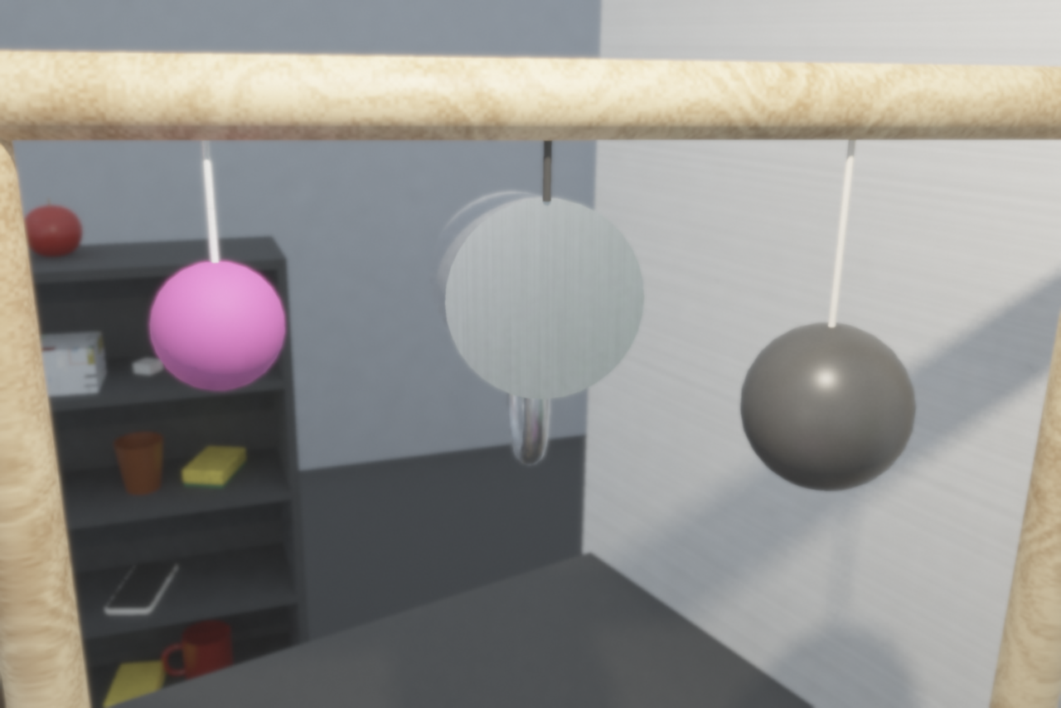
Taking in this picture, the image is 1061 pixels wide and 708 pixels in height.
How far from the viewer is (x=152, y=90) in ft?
0.958

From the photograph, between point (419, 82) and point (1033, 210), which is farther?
point (1033, 210)

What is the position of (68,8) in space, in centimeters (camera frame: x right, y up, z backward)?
(-117.7, 87.9, -251.4)

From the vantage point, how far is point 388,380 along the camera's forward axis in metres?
3.101

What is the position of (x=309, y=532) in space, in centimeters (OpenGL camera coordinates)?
(-60.2, -48.7, -269.0)

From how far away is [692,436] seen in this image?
756 mm

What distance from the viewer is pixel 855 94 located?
0.332 meters

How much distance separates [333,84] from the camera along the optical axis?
30.1 cm

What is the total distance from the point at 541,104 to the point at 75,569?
1.656 meters

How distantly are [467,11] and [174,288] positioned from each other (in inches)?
107.57

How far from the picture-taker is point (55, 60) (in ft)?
0.948

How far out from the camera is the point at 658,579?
820 millimetres

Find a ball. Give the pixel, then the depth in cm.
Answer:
(217, 326), 30.7 cm

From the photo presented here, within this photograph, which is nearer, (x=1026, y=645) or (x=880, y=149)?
(x=1026, y=645)

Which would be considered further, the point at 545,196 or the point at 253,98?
the point at 545,196

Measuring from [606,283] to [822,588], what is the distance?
40.8 cm

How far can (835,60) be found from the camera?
0.594 meters

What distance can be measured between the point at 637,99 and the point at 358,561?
235.7 cm
